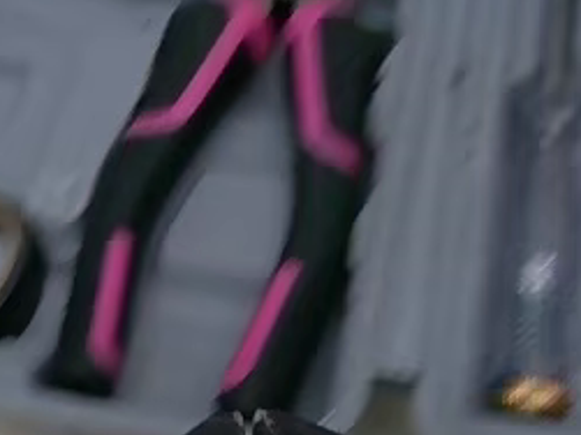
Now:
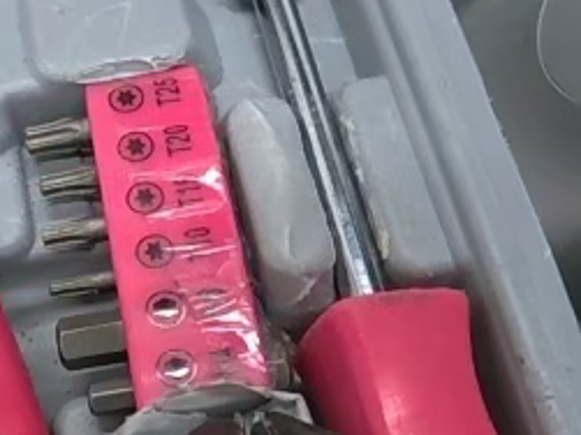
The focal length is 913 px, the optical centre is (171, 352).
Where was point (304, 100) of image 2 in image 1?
out of view
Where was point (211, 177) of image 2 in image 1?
out of view
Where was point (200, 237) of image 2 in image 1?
out of view
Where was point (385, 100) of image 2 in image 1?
out of view
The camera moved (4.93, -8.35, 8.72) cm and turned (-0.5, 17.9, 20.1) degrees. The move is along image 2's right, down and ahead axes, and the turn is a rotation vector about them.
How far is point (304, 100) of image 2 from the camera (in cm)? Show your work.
Same point in image 1: out of view, so can't triangulate
Estimated depth: about 12.3 cm
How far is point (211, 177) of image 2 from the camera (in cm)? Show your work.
Same point in image 1: out of view, so can't triangulate
Estimated depth: about 11.3 cm
